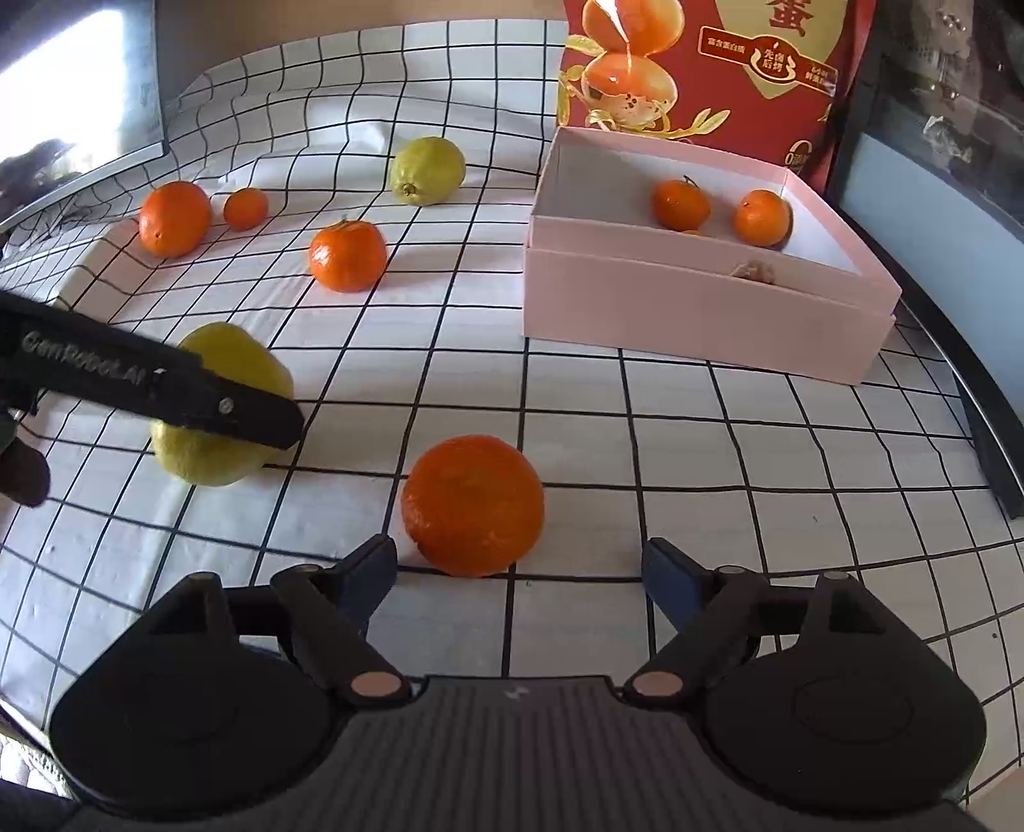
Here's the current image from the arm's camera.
(1) Rotate this image 180 degrees: would the red printed package then appear lower than the large orange @ (176, 215)?
Solution: Yes
(2) If an ultrasonic sensor beside the lens pinged both, which echo would return first: the small orange @ (471, 495) or the red printed package?
Solution: The small orange
(3) Which object has less sideways clearance from the picture's right border, the red printed package or the large orange @ (176, 215)?
Solution: The red printed package
(4) If someone named the wrong side of the red printed package for the large orange @ (176, 215) from the camera's view, which side would a correction say: right or left?
Solution: Left
